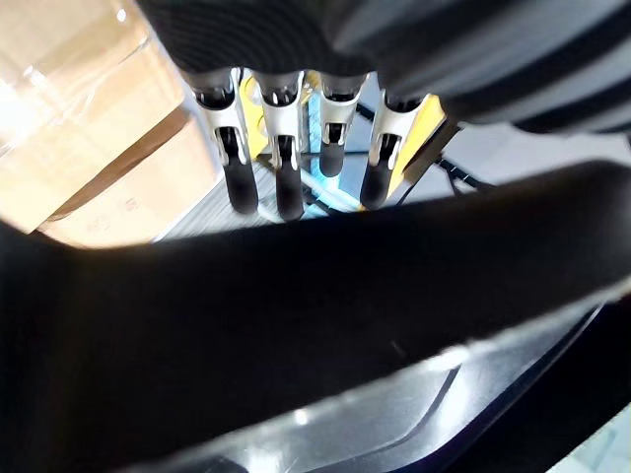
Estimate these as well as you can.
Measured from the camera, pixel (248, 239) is 0.071 metres away.
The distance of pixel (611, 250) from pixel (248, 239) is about 0.092 metres.
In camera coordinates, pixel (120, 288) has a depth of 0.062 metres.
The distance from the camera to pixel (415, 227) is 0.076 metres.
